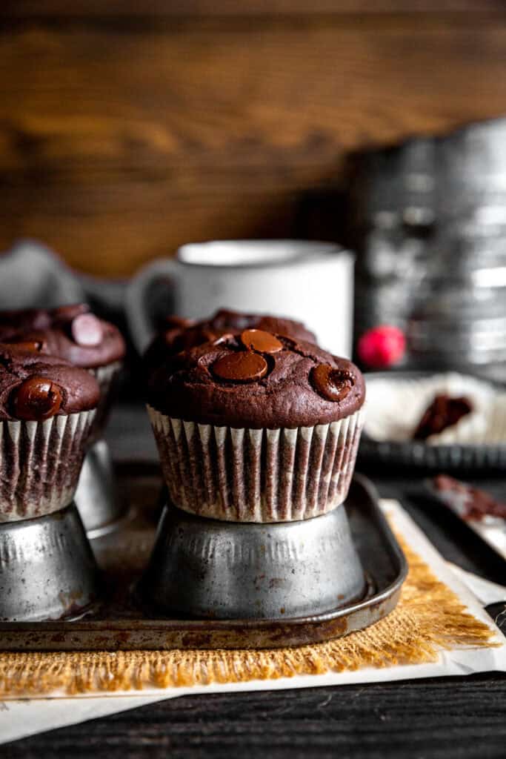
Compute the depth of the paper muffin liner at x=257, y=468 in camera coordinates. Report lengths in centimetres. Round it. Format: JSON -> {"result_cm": 43}
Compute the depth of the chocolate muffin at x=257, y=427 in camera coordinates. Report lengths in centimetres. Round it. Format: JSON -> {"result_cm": 43}
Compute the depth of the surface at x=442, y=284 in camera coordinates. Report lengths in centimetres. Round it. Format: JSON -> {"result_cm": 81}
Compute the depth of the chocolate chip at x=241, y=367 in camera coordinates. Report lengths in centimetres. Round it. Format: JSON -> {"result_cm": 43}
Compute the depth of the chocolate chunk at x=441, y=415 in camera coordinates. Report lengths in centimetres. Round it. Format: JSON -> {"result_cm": 64}
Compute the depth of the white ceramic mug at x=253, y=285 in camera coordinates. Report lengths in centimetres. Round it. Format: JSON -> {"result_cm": 69}
